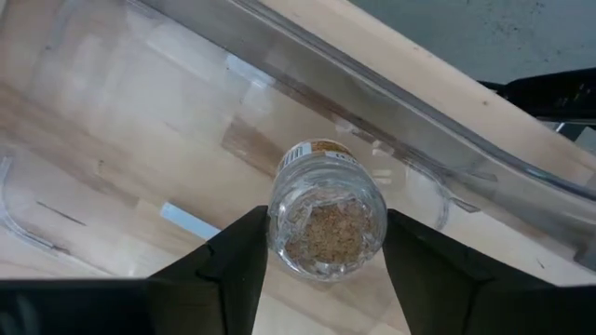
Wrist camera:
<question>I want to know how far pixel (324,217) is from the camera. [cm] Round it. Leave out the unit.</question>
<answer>9</answer>
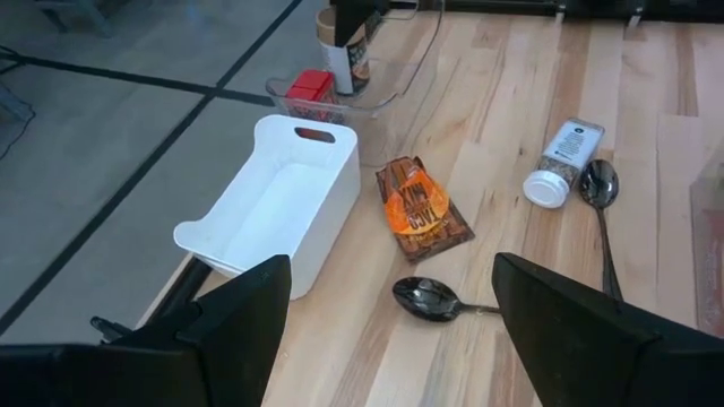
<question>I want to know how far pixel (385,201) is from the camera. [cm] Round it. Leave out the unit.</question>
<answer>44</answer>
